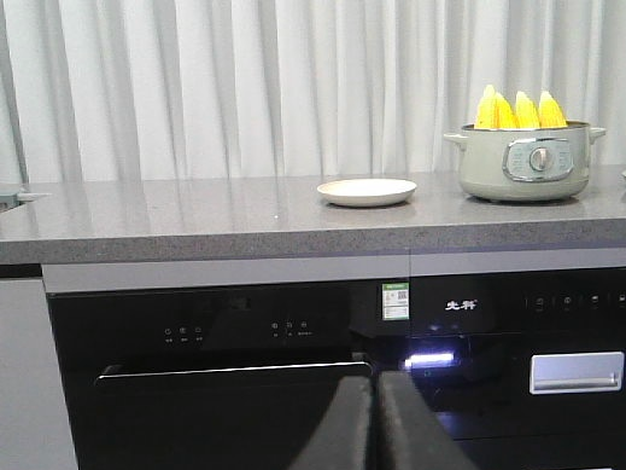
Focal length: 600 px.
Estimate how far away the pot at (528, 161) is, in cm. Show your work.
Physical size ≈ 23.2 cm
Edges: (459, 164), (590, 159)
Size in the image = √((590 − 459)² + (164 − 159)²) = 131 px
Depth = focal length × physical size / size in the image = 600 × 23.2 / 131 = 106.3 cm
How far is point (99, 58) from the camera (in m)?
1.484
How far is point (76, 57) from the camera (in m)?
1.463
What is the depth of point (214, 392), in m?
1.023
